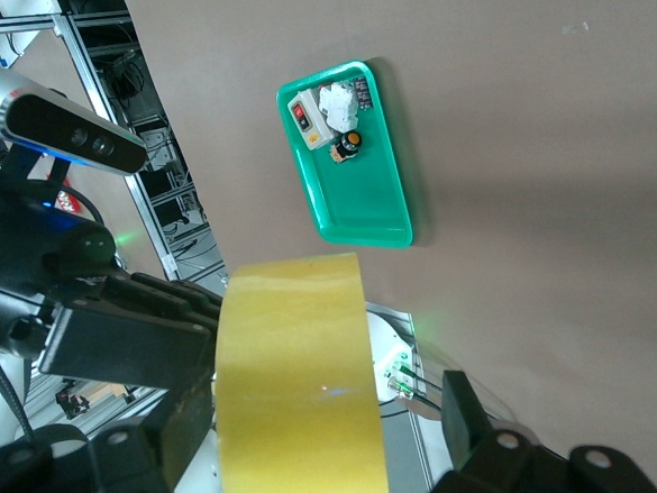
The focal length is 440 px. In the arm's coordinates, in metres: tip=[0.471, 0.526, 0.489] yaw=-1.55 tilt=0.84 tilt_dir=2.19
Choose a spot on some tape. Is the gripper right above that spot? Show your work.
Tape: pixel (301, 386)
Going straight down, the gripper lands at: (330, 383)
Gap right in the image ≈ 0.008 m (as if seen from straight overhead; perspective puts the point's pixel left of the landing spot)
Gap up in the image ≈ 0.024 m
Image right, in the arm's axes = (cos(yaw), sin(yaw)) = (cos(-1.55), sin(-1.55)) = (0.021, -1.000)
Image up, in the arm's axes = (-sin(yaw), cos(yaw)) = (1.000, 0.021)
Move = gap right * image right + gap up * image up = 0.008 * (0.021, -1.000) + 0.024 * (1.000, 0.021) = (0.024, -0.007) m
Goal = tip + move = (0.471, 0.526) + (0.024, -0.007) = (0.495, 0.519) m
Length of the move = sqrt(0.024^2 + (-0.007)^2) = 0.025 m
Lined up (within 0.02 m)? 0.025 >= 0.02, so no
